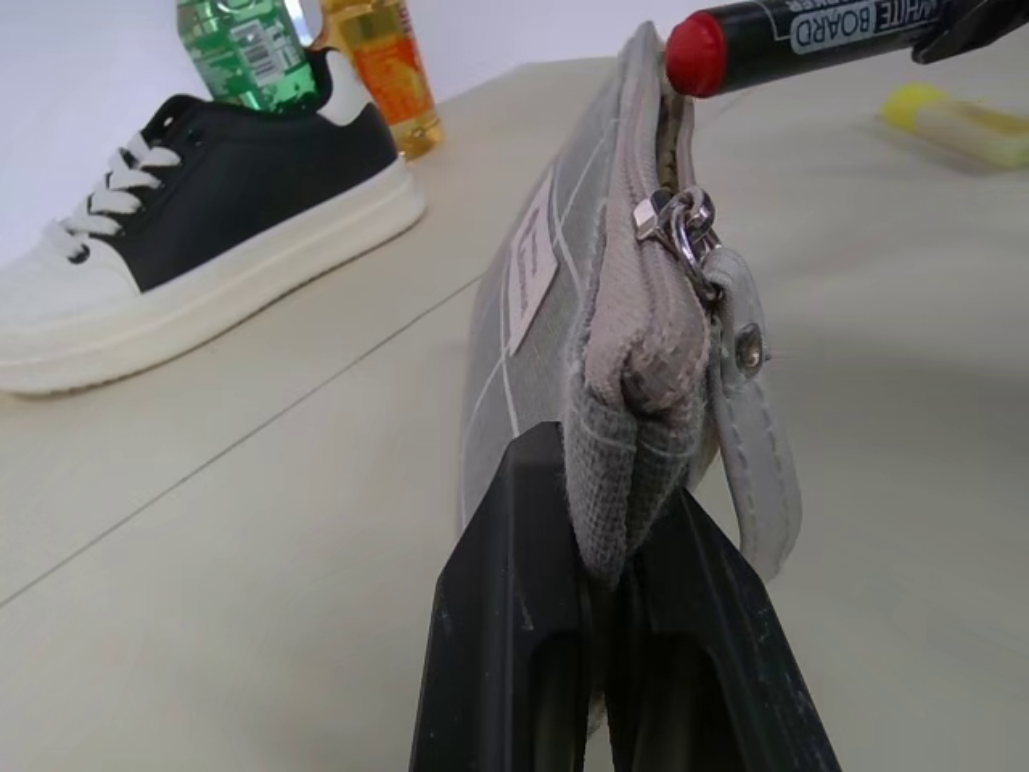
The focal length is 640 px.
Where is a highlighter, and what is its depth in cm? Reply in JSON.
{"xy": [957, 127], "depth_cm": 31.9}
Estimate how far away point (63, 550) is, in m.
0.229
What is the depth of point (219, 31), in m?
0.330
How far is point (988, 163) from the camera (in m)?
0.300
